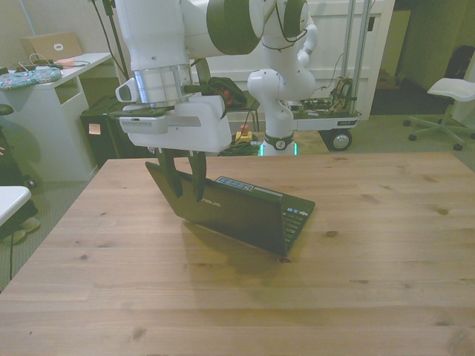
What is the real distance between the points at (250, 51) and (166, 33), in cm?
13.1
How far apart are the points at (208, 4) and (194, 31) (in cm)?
4.1
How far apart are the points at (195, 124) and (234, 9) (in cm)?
16.2
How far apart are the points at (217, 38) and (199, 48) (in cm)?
4.2
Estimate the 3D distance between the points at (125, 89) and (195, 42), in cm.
12.7
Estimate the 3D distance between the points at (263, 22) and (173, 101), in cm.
17.6
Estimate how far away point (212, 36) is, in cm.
41.7
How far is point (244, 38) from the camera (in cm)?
41.1
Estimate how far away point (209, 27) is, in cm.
40.9
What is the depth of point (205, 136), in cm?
41.4
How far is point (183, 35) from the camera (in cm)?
40.7
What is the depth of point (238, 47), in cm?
42.0
